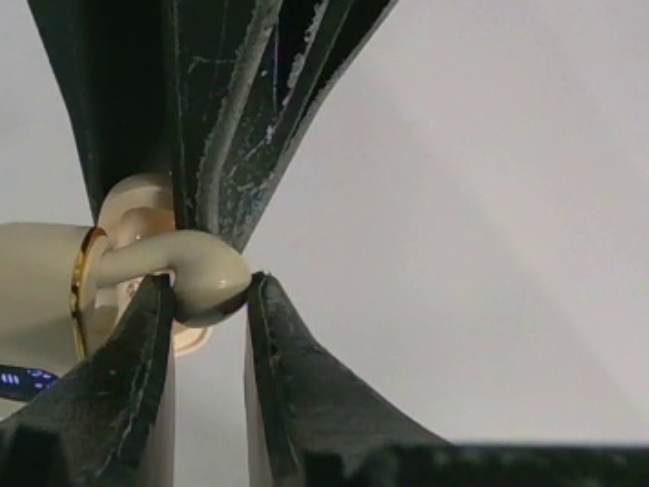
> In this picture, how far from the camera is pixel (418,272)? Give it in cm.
It's 66.8 cm away.
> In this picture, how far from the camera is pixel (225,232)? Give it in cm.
It's 14.9 cm away.
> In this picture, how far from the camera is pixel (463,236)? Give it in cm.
It's 67.4 cm away.
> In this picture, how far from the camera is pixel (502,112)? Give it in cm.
It's 67.9 cm away.
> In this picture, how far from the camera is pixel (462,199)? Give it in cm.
It's 67.4 cm away.
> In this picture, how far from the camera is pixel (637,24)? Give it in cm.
It's 69.7 cm away.
